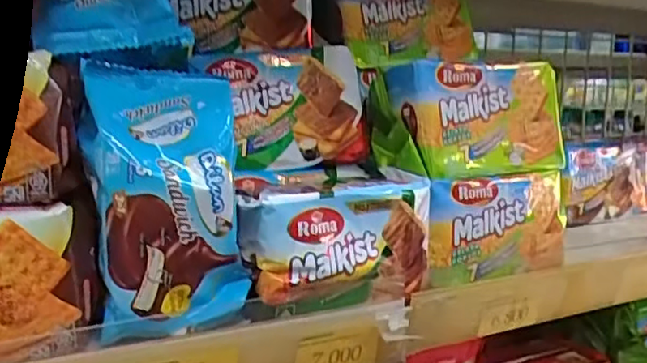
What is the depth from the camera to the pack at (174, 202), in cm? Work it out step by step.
Edges: (145, 71), (174, 335)
Actual size parallel to the image plane ~ 13.1 cm
Size in pixels = sqrt((174 - 145)**2 + (335 - 71)**2) = 266 px
Focal length ~ 630 px
Depth = focal length * actual size / size in pixels = 630 * 13.1 / 266 = 31.0 cm
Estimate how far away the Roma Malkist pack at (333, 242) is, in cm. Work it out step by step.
Edges: (239, 245), (428, 237)
Actual size parallel to the image plane ~ 10.6 cm
Size in pixels = sqrt((428 - 239)**2 + (245 - 237)**2) = 189 px
Depth = focal length * actual size / size in pixels = 630 * 10.6 / 189 = 35.3 cm
